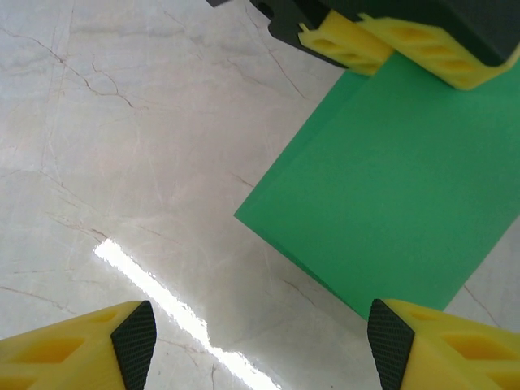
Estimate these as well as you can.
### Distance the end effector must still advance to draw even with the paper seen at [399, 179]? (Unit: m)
0.034 metres.

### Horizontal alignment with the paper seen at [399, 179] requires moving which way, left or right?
Right.

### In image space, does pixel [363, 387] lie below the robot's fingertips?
Yes.

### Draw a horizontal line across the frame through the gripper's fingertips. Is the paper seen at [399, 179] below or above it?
Above.

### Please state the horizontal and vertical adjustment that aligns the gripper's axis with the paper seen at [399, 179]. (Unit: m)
0.048 metres right and 0.029 metres up.

